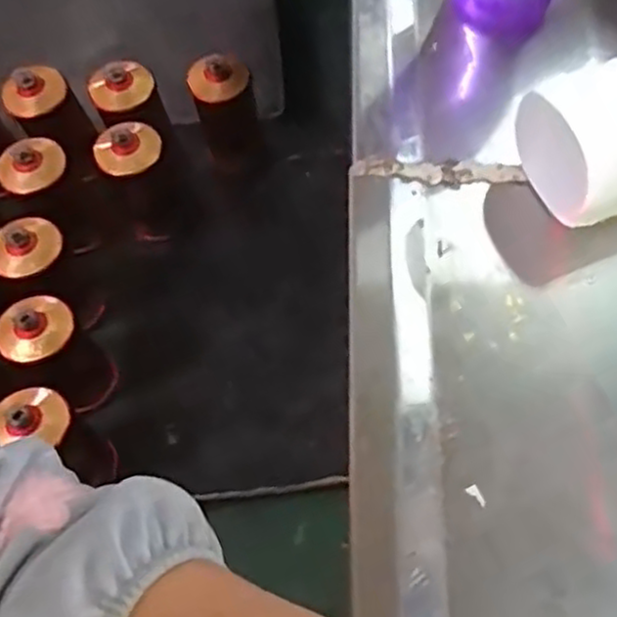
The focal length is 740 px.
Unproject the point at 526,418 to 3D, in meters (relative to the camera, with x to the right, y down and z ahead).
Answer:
(0.115, 0.058, 0.373)

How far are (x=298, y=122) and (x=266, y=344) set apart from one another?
369mm

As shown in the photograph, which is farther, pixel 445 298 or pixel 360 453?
pixel 445 298

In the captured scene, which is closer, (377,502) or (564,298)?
(377,502)

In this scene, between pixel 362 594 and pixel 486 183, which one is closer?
pixel 362 594

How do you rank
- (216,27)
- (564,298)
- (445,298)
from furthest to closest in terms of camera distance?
(216,27) > (564,298) > (445,298)

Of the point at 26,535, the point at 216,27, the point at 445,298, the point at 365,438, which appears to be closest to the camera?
the point at 26,535

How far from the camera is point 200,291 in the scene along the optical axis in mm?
1081

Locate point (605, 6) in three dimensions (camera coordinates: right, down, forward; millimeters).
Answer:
(227, -229, 545)

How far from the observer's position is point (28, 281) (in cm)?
97.1

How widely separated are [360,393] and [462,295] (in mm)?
86

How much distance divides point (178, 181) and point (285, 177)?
0.521 feet

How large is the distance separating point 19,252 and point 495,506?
781mm

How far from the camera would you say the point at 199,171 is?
1164mm

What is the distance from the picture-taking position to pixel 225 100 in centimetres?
105.2

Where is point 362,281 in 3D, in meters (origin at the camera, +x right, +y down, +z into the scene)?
(0.031, -0.014, 0.405)

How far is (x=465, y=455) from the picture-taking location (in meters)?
0.364

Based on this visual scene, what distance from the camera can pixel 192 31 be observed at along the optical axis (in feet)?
4.662

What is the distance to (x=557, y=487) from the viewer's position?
348mm

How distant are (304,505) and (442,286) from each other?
598mm

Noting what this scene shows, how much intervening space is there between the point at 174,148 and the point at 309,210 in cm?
21.8

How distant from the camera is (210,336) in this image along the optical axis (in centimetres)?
105.2

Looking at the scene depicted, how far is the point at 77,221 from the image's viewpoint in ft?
3.695
